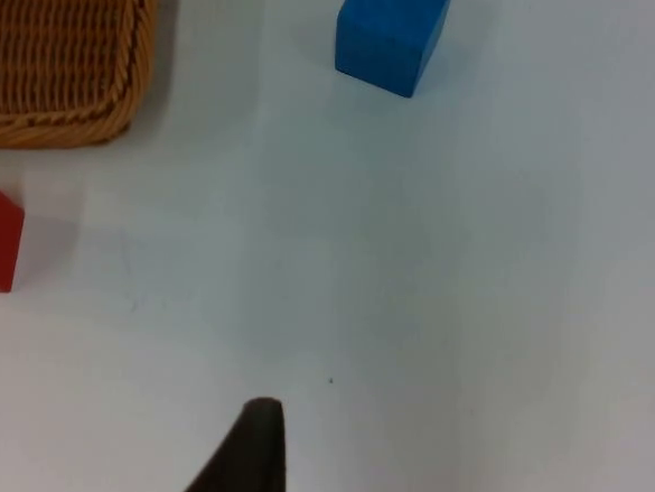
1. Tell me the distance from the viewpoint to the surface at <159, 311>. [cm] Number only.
36.4
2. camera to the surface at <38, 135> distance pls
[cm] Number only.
32.1
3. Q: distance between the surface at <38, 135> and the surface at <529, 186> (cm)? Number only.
26.0
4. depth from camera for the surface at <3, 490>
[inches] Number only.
13.1
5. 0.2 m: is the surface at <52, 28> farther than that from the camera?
Yes
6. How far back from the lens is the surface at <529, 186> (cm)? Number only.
39.2
